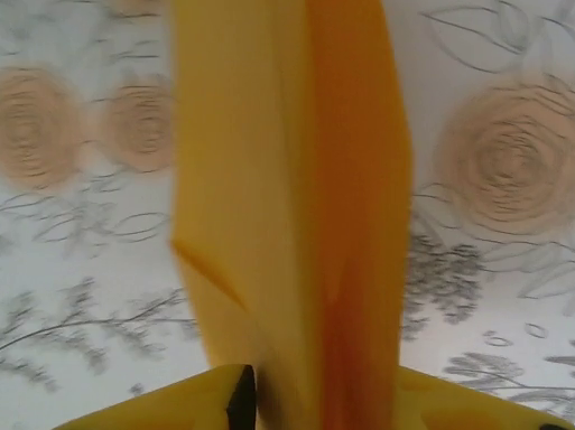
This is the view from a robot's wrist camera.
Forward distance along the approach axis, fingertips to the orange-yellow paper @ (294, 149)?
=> 4.5cm
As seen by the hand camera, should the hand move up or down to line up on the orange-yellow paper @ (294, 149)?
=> up
